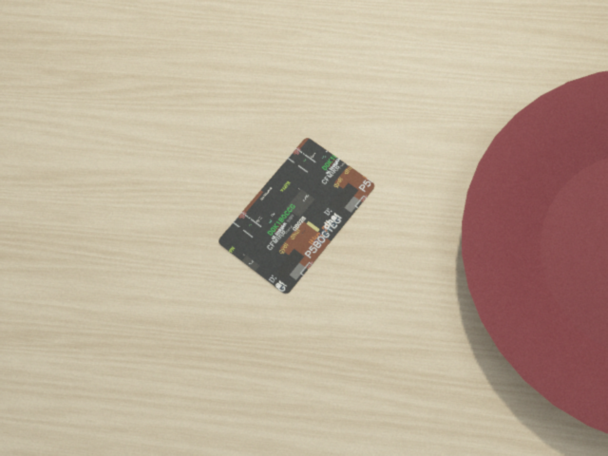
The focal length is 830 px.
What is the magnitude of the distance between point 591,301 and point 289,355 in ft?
0.560

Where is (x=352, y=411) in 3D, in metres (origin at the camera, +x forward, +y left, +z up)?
(0.457, -0.027, -0.101)

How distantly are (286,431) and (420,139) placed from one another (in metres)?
0.191

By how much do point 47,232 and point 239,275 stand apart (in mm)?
122

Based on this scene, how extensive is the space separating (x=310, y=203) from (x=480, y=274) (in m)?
0.109

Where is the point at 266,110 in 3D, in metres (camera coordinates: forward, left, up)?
(0.521, 0.023, 0.073)

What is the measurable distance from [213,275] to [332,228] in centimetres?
7.5

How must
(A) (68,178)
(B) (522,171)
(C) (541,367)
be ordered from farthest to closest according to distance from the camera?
(A) (68,178), (B) (522,171), (C) (541,367)

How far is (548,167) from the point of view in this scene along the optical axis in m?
0.485

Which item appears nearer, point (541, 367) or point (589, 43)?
point (541, 367)

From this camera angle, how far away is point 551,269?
47.1cm

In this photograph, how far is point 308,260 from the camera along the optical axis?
1.596ft

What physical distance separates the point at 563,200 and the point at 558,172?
0.68 inches

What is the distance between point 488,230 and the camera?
468 millimetres

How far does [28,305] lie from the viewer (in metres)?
0.491

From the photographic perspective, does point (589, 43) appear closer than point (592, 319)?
No

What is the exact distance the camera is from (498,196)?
1.557 feet

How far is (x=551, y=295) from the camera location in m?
0.465

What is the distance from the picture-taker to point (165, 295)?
0.487 meters

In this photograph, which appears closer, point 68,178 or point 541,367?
point 541,367

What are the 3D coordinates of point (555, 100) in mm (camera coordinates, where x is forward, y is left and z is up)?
(486, -146, 74)

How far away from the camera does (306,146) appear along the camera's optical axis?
0.510 m

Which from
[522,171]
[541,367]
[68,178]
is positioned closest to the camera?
[541,367]
